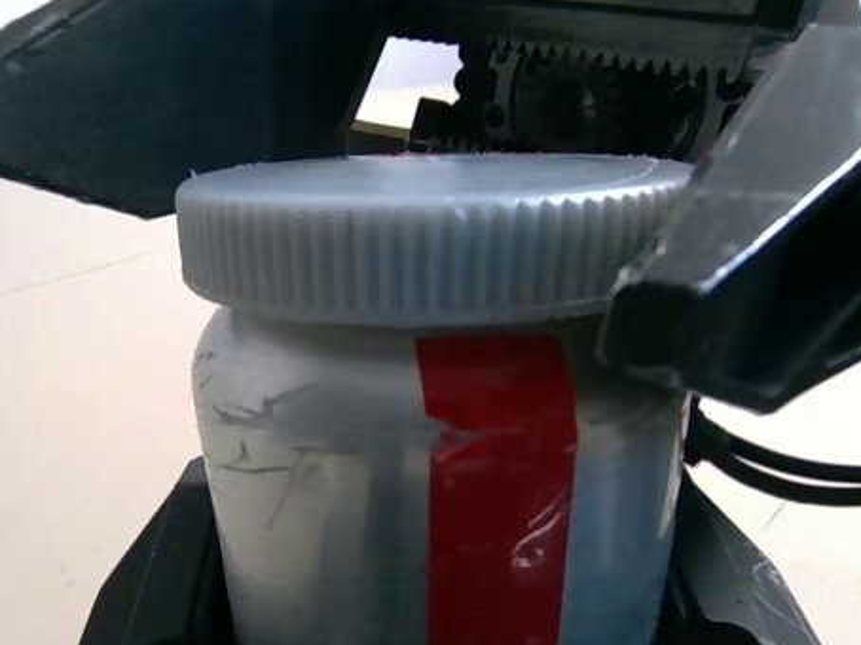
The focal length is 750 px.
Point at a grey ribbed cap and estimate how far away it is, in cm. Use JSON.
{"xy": [429, 241], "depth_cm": 6.4}
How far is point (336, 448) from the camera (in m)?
0.070
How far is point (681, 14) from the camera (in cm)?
11.3
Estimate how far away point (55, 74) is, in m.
0.104
